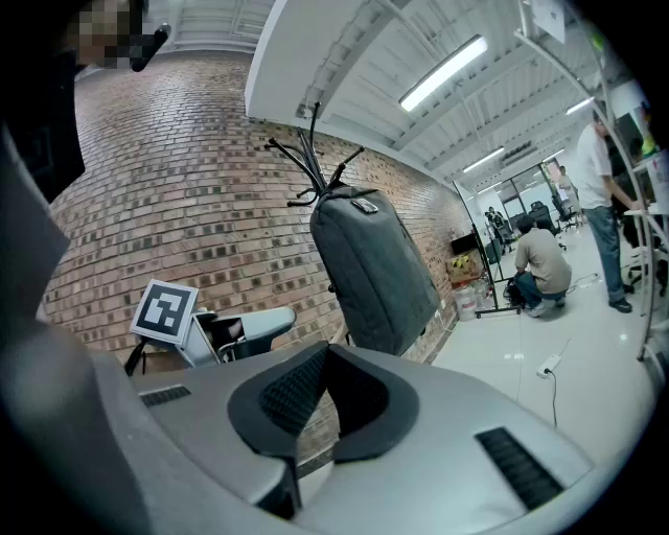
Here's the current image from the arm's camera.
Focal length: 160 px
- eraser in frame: No
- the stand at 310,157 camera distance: 53.0 cm
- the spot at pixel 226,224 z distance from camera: 69.8 cm
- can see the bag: Yes
